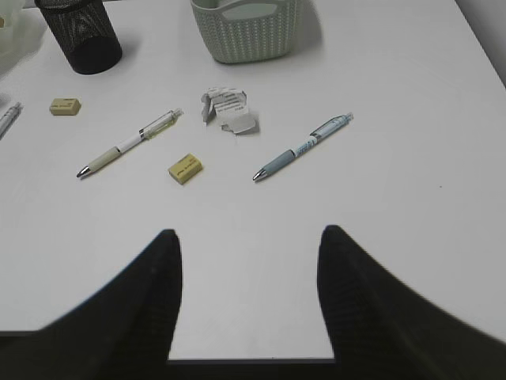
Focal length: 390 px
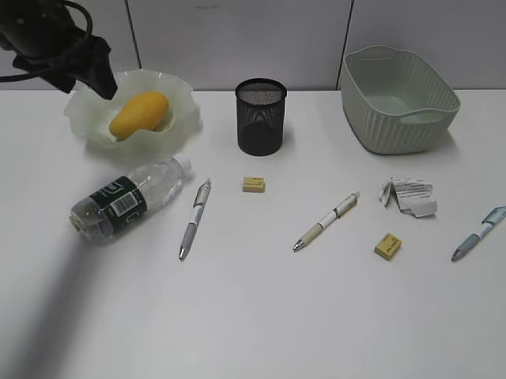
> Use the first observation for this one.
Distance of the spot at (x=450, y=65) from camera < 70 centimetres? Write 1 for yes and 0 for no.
1
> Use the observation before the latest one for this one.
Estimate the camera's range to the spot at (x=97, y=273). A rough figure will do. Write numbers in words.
thirty-seven centimetres
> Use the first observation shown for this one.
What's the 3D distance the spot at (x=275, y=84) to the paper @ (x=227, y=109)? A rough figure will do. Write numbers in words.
nine centimetres
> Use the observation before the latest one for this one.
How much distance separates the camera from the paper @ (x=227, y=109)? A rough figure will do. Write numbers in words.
forty-five centimetres
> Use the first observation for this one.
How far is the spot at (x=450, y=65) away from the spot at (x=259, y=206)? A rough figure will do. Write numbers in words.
thirty-one centimetres
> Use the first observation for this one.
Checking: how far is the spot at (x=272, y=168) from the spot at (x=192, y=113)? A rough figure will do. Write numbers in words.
fourteen centimetres
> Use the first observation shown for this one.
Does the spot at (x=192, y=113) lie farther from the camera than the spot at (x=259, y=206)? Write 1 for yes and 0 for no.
1
